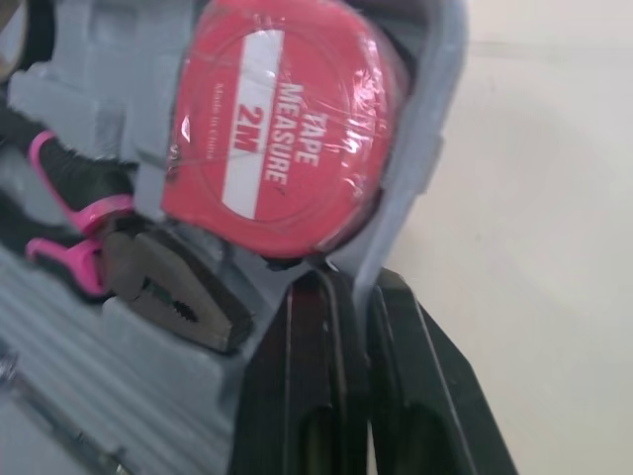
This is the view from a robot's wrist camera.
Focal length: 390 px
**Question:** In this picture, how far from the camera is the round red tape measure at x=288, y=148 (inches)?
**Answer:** about 3.2 inches

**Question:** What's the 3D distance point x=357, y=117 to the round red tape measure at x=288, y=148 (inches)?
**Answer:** about 0.6 inches

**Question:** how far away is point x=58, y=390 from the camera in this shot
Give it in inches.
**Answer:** about 5.0 inches

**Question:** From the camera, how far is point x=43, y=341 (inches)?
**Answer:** about 5.3 inches

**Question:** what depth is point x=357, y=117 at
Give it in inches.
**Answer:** about 3.0 inches

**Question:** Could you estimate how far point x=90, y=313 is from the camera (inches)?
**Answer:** about 5.0 inches

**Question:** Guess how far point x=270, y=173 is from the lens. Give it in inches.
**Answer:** about 3.3 inches

